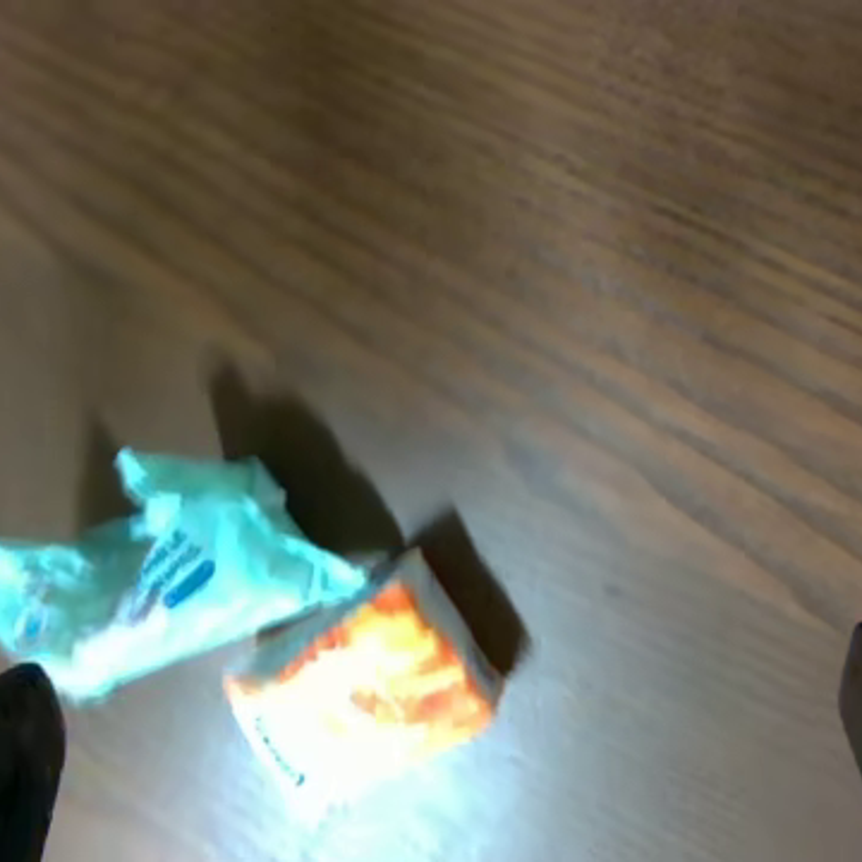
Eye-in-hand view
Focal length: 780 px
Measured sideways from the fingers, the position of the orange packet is 0.018 meters to the left.
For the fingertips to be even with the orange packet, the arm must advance 0.101 meters.
